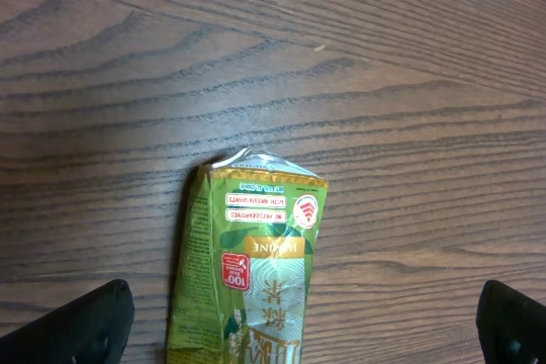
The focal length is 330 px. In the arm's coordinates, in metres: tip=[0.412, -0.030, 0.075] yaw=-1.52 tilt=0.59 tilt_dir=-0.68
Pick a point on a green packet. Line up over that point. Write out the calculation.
Green packet: at (256, 202)
Going straight down, the gripper lands at: (257, 265)
Gap right in the image ~ -0.001 m
Gap up in the image ~ 0.025 m
Image right, in the arm's axes = (cos(yaw), sin(yaw)) = (cos(-1.52), sin(-1.52)) = (0.051, -0.999)
Image up, in the arm's axes = (-sin(yaw), cos(yaw)) = (0.999, 0.051)
Move = gap right * image right + gap up * image up = -0.001 * (0.051, -0.999) + 0.025 * (0.999, 0.051) = (0.025, 0.002) m
Target = tip + move = (0.412, -0.030) + (0.025, 0.002) = (0.437, -0.028) m
Length of the move = sqrt(0.025**2 + 0.002**2) = 0.025 m
Already lined up (within 0.02 m)? 0.025 >= 0.02, so no
